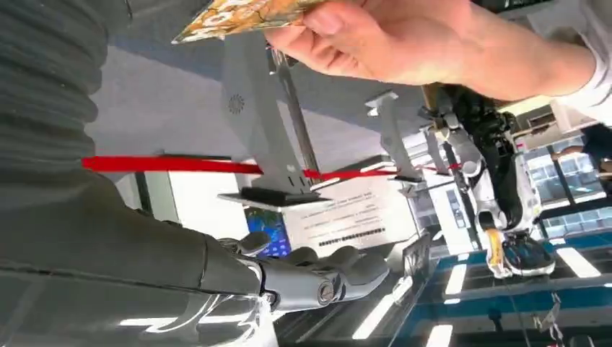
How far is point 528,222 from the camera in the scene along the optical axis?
1645mm

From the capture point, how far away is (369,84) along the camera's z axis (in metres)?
3.11
